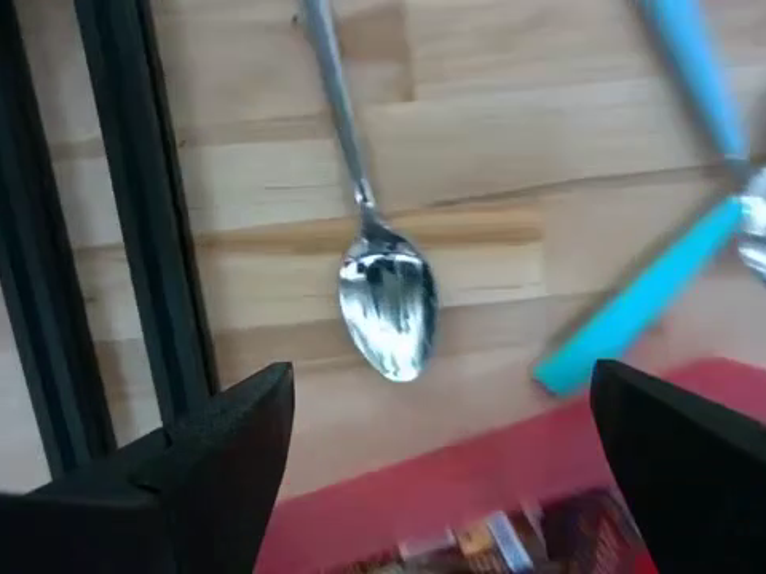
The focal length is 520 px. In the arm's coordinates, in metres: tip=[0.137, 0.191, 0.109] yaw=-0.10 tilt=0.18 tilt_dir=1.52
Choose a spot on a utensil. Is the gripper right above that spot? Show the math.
Utensil: pixel (386, 281)
Going straight down, the gripper lands at: (425, 295)
Error right in the image ≈ -0.016 m
Error up in the image ≈ 0.005 m
Image right, in the arm's axes = (cos(yaw), sin(yaw)) = (cos(-0.10), sin(-0.10)) = (0.995, -0.100)
Image up, in the arm's axes = (-sin(yaw), cos(yaw)) = (0.100, 0.995)
Move = error right · image right + error up · image up = -0.016 · (0.995, -0.100) + 0.005 · (0.100, 0.995) = (-0.015, 0.007) m
Target = tip + move = (0.137, 0.191) + (-0.015, 0.007) = (0.122, 0.198) m
Distance to move = √((-0.015)² + 0.007²) = 0.017 m
Lined up (within 0.02 m)? 0.017 < 0.02, so yes
